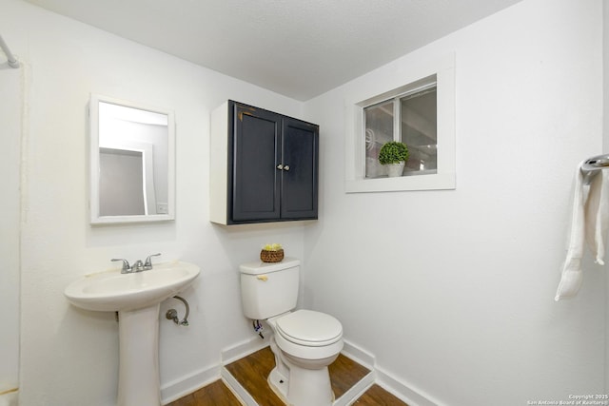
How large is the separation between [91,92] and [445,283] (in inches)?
88.3

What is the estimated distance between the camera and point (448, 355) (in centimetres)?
141

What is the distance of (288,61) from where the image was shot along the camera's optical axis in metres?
1.68

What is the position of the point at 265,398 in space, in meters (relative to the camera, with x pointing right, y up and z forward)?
(-0.23, -1.17, 1.48)

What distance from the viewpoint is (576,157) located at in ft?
3.43

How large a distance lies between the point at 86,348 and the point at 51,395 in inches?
8.7

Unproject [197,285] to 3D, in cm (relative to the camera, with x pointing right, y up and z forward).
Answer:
(-74, -57, 171)

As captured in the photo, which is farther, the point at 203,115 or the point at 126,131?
the point at 203,115

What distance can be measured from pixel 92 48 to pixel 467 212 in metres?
2.23

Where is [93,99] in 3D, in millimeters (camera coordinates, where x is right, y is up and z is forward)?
(-1106, 544, 1304)

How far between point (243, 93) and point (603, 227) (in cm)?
209

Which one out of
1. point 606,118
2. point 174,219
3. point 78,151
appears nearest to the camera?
point 606,118

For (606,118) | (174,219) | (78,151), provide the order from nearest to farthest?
(606,118), (78,151), (174,219)

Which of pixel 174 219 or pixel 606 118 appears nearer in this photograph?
pixel 606 118

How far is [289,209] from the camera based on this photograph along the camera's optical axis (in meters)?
1.88

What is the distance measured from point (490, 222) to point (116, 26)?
2.25 meters

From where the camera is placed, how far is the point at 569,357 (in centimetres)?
106

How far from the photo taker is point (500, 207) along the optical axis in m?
1.24

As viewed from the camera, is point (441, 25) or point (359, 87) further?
point (359, 87)

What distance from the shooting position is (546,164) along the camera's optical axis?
1113mm

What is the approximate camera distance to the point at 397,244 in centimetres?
164

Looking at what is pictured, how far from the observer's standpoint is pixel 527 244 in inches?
45.8

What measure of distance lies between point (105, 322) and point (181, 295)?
15.6 inches
